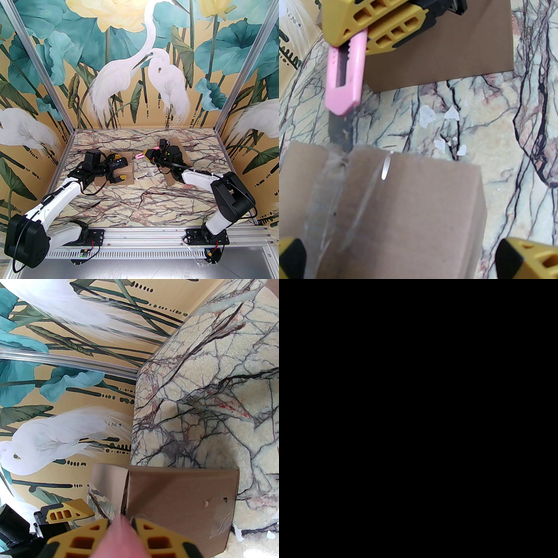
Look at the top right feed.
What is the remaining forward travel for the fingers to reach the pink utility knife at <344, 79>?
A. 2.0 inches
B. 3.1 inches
B. 3.1 inches
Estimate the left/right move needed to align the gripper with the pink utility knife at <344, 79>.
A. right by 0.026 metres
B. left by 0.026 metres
B. left by 0.026 metres
